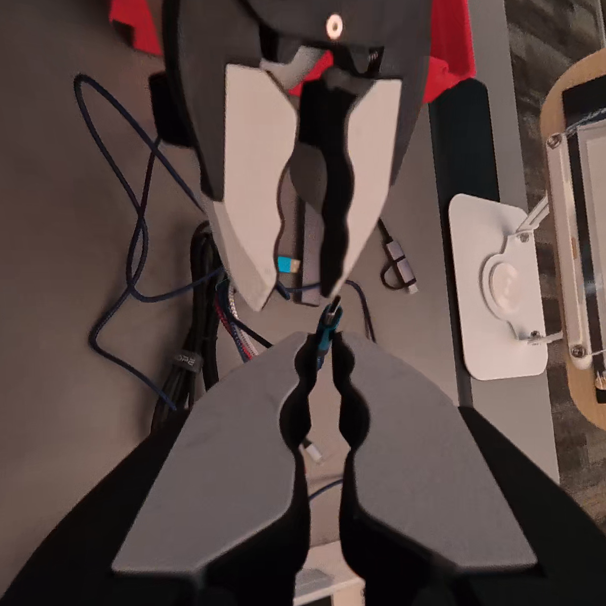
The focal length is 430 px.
The estimated depth of the hub at (306, 238) from the camera is 0.409 metres.
From the viewpoint of this photo, the point at (100, 437) is 0.295 metres away.
When the point at (1, 250) and the point at (590, 321) are compared by distance to the camera, the closer is the point at (1, 250).
The depth of the point at (507, 280) is 0.531 metres.
In this image, the depth of the point at (179, 129) is roughly 0.170 metres.
